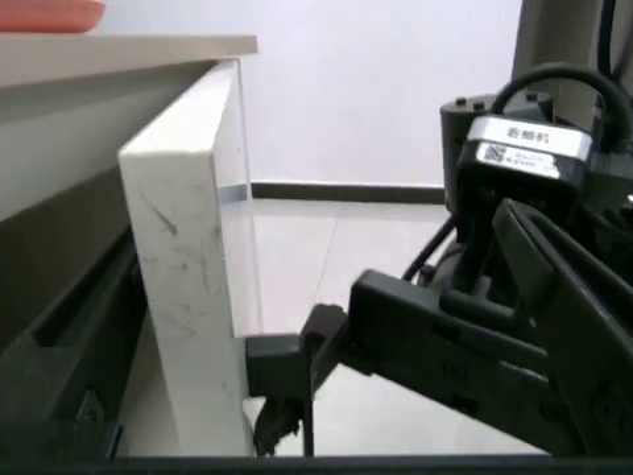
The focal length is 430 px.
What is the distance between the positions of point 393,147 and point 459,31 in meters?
0.459

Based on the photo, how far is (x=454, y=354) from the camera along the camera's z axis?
0.599 ft

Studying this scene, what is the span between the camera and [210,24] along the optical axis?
5.148 feet

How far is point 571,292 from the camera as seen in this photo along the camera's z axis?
0.091 m

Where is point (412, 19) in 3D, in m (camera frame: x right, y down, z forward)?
(0.337, -0.771, 1.533)

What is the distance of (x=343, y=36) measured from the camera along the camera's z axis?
5.133 ft

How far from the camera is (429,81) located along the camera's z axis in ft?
5.270

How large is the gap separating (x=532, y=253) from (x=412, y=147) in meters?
1.663

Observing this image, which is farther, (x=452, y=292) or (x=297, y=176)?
(x=297, y=176)

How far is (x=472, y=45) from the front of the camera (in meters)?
1.558

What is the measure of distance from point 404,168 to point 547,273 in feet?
5.525

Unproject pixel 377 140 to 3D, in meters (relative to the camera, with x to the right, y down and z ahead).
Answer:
(0.238, -0.379, 1.694)

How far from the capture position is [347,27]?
5.096 ft

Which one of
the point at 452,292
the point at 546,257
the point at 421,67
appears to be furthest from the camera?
the point at 421,67

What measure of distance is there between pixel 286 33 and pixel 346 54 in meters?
0.230

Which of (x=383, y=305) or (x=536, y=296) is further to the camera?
(x=383, y=305)

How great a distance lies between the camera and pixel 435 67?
1.588 metres

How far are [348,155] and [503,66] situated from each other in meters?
0.636

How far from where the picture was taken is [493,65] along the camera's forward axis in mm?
1582

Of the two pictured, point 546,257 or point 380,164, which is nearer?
point 546,257

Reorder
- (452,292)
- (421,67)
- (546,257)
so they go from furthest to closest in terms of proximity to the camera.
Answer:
1. (421,67)
2. (452,292)
3. (546,257)

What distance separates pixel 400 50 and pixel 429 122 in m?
0.281

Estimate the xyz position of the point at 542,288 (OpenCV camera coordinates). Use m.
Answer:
(0.052, 0.012, 0.100)
